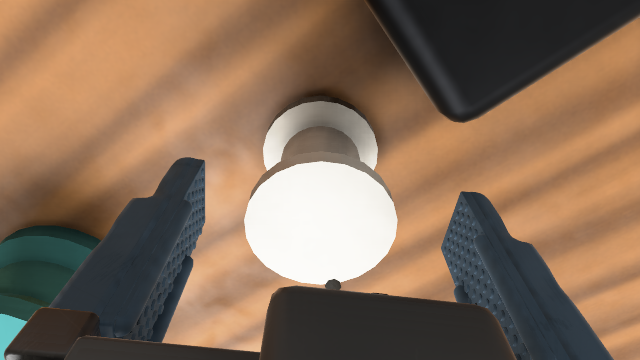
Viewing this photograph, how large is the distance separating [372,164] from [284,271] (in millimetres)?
76

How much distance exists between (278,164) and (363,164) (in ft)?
0.104

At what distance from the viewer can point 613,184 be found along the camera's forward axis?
233mm

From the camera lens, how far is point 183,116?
212 mm

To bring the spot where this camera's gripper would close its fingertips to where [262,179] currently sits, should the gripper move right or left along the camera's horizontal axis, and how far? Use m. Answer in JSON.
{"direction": "left", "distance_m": 0.025}

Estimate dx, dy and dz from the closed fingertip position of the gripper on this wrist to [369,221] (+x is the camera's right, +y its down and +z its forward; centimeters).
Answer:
(1.5, 0.6, 0.1)

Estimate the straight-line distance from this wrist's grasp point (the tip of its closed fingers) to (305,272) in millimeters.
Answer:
34

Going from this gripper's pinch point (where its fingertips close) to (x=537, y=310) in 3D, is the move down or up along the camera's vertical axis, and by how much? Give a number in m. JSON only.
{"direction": "down", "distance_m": 0.023}

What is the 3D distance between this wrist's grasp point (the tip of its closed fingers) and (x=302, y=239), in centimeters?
1.8

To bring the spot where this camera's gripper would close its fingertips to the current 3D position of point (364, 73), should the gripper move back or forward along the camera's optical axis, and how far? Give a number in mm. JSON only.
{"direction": "forward", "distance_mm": 42}

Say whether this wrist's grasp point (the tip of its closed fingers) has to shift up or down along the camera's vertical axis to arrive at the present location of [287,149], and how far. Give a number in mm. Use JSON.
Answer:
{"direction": "up", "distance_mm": 24}

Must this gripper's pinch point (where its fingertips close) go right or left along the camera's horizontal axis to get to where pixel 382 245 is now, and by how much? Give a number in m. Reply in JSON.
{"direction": "right", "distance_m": 0.021}

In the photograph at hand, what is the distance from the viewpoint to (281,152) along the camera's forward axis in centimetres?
20.6

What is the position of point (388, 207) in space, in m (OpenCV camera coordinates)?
(0.026, 0.010, 0.156)

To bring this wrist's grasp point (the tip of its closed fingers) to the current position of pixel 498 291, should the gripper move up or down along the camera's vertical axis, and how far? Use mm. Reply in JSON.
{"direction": "down", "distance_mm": 21}

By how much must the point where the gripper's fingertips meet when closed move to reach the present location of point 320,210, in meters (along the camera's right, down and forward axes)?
(-0.004, 0.002, -0.001)

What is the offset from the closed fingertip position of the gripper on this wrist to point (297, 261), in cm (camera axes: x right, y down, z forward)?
(-1.3, 2.4, 1.2)

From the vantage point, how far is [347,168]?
0.483 ft

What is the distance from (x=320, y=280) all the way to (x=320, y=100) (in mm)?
85

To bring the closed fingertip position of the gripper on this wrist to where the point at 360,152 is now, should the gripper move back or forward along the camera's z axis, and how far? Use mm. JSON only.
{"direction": "forward", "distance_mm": 48}
